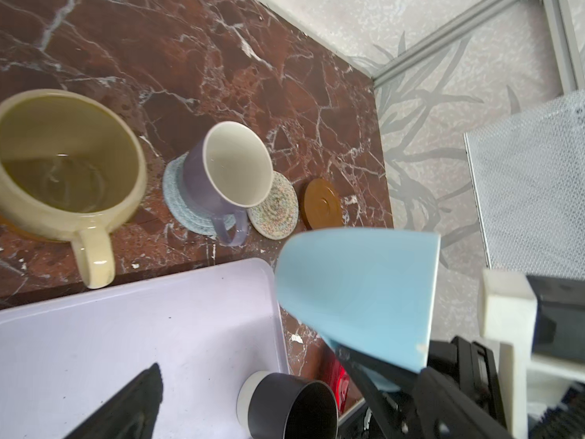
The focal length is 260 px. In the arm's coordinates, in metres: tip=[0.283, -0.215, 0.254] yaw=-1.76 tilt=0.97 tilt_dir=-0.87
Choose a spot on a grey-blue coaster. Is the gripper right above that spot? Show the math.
Grey-blue coaster: at (174, 194)
Going straight down, the gripper lands at: (123, 331)
Offset right in the picture ≈ 0.035 m
Offset up in the picture ≈ 0.144 m
Picture right, in the arm's axes = (cos(yaw), sin(yaw)) = (cos(-1.76), sin(-1.76)) = (-0.188, -0.982)
Picture up, in the arm's axes = (-sin(yaw), cos(yaw)) = (0.982, -0.188)
Move = offset right × picture right + offset up × picture up = 0.035 × (-0.188, -0.982) + 0.144 × (0.982, -0.188) = (0.135, -0.061) m
Goal = tip + move = (0.283, -0.215) + (0.135, -0.061) = (0.418, -0.276) m
Distance to move = √(0.135² + (-0.061)²) = 0.148 m
Lined up (within 0.02 m)? 0.148 ≥ 0.02, so no
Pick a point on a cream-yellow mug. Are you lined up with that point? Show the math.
Cream-yellow mug: at (56, 162)
Going straight down, the gripper lands at: (123, 331)
Offset right in the picture ≈ -0.075 m
Offset up in the picture ≈ 0.146 m
Picture right, in the arm's axes = (cos(yaw), sin(yaw)) = (cos(-1.76), sin(-1.76)) = (-0.188, -0.982)
Picture up, in the arm's axes = (-sin(yaw), cos(yaw)) = (0.982, -0.188)
Move = offset right × picture right + offset up × picture up = -0.075 × (-0.188, -0.982) + 0.146 × (0.982, -0.188) = (0.157, 0.046) m
Goal = tip + move = (0.283, -0.215) + (0.157, 0.046) = (0.440, -0.169) m
Distance to move = √(0.157² + 0.046²) = 0.164 m
Lined up (within 0.02 m)? 0.164 ≥ 0.02, so no
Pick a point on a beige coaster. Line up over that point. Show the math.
Beige coaster: at (276, 207)
Going straight down, the gripper lands at: (123, 331)
Offset right in the picture ≈ 0.194 m
Offset up in the picture ≈ 0.164 m
Picture right, in the arm's axes = (cos(yaw), sin(yaw)) = (cos(-1.76), sin(-1.76)) = (-0.188, -0.982)
Picture up, in the arm's axes = (-sin(yaw), cos(yaw)) = (0.982, -0.188)
Move = offset right × picture right + offset up × picture up = 0.194 × (-0.188, -0.982) + 0.164 × (0.982, -0.188) = (0.125, -0.221) m
Goal = tip + move = (0.283, -0.215) + (0.125, -0.221) = (0.408, -0.436) m
Distance to move = √(0.125² + (-0.221)²) = 0.254 m
Lined up before moving (within 0.02 m)? 0.254 ≥ 0.02, so no
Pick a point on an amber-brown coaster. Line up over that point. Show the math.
Amber-brown coaster: at (323, 203)
Going straight down, the gripper lands at: (123, 331)
Offset right in the picture ≈ 0.309 m
Offset up in the picture ≈ 0.196 m
Picture right, in the arm's axes = (cos(yaw), sin(yaw)) = (cos(-1.76), sin(-1.76)) = (-0.188, -0.982)
Picture up, in the arm's axes = (-sin(yaw), cos(yaw)) = (0.982, -0.188)
Move = offset right × picture right + offset up × picture up = 0.309 × (-0.188, -0.982) + 0.196 × (0.982, -0.188) = (0.134, -0.340) m
Goal = tip + move = (0.283, -0.215) + (0.134, -0.340) = (0.417, -0.555) m
Distance to move = √(0.134² + (-0.340)²) = 0.365 m
Lined up before moving (within 0.02 m)? 0.365 ≥ 0.02, so no
